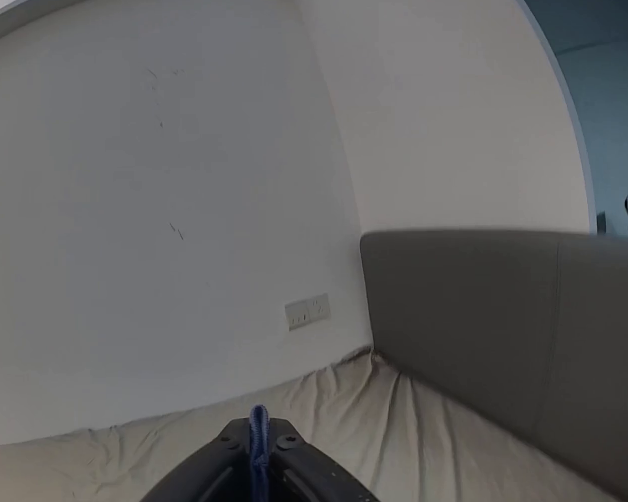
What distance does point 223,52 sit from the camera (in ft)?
3.000

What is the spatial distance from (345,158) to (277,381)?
0.915 metres

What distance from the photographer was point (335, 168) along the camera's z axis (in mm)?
1092

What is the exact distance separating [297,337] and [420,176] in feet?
2.306

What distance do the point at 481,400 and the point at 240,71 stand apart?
1.326 metres

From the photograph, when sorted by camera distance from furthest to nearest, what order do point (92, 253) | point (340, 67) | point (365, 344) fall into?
point (365, 344) > point (340, 67) > point (92, 253)

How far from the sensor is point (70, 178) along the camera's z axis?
0.707 m

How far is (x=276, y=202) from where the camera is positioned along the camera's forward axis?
99.9 cm

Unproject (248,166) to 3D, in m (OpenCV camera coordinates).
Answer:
(-0.219, -0.299, 0.958)

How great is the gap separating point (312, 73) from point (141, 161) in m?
0.753

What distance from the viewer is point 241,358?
95.0 centimetres

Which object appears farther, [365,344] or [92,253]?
[365,344]

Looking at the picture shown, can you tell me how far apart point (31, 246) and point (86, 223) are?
23.7cm

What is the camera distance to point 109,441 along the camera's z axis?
2.113 ft

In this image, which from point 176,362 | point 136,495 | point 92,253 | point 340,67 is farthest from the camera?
point 340,67

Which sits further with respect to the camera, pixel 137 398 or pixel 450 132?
pixel 137 398

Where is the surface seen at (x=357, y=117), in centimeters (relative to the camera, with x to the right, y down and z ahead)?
(16.9, -49.0, 98.1)

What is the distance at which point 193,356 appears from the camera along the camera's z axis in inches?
34.62

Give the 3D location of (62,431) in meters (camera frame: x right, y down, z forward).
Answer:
(-0.976, 0.679, 0.643)

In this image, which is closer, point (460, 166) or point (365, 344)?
point (460, 166)

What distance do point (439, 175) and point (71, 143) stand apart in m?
1.169

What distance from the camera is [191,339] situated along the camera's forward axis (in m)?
0.880

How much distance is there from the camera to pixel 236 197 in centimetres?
94.2
